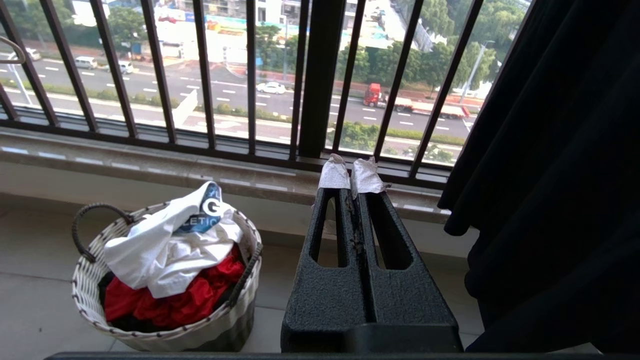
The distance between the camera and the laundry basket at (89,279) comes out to 691 mm.
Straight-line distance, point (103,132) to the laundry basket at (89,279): 539 mm.
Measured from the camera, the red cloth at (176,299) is 611 mm away.
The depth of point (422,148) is 1037 mm.
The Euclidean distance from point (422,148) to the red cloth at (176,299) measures 802 mm.
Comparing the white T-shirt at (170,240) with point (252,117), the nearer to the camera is the white T-shirt at (170,240).
